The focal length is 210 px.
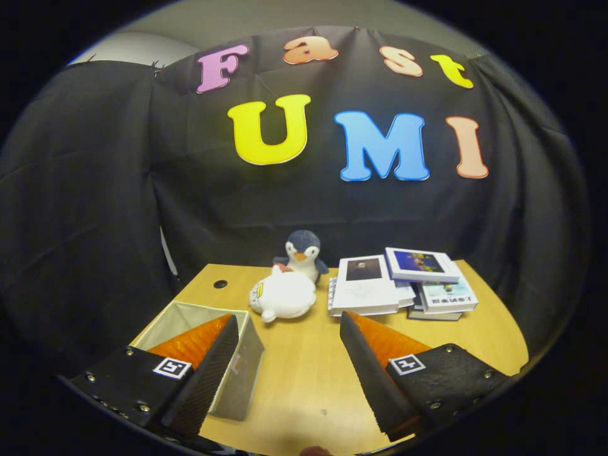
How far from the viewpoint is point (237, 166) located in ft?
2.583

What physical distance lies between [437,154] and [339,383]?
0.898 metres

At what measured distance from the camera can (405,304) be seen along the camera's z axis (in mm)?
479

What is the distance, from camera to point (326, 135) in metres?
0.699

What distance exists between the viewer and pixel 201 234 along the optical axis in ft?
3.044

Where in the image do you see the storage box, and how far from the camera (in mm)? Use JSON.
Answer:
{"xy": [244, 367], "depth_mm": 287}

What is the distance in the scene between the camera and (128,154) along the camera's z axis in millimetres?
649

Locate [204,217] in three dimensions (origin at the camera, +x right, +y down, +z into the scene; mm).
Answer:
(-461, -60, 893)

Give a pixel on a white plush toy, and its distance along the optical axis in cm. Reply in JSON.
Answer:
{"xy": [282, 296], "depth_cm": 50.7}

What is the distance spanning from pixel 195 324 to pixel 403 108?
103.8cm

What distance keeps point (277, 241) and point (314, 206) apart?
9.37 inches

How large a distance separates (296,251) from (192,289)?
47.2cm

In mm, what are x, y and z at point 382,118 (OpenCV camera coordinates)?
(304, -471, 640)

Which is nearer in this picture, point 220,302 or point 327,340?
point 327,340

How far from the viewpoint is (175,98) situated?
0.683 m

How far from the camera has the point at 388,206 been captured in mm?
763

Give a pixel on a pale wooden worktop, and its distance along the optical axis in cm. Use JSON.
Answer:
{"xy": [308, 373], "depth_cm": 34.7}

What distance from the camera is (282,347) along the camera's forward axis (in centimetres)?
42.9

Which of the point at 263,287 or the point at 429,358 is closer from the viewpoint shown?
the point at 429,358
